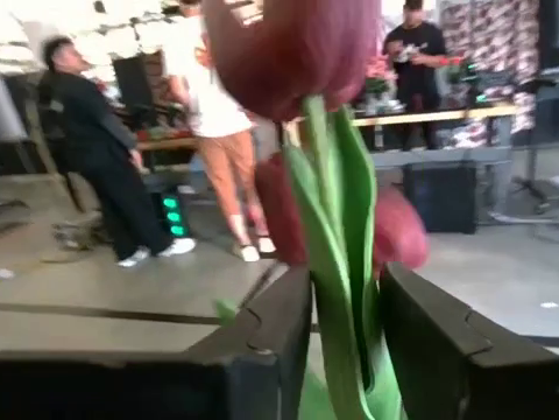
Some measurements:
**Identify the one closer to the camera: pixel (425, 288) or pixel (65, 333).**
Pixel (425, 288).

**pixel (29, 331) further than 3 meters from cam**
No.

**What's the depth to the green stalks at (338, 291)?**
0.09 meters.

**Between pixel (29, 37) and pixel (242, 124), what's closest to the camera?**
Pixel (242, 124).

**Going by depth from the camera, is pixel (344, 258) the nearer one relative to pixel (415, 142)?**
Yes.

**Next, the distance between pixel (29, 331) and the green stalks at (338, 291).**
2.58 meters.

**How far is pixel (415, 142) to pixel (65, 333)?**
2.51 meters.

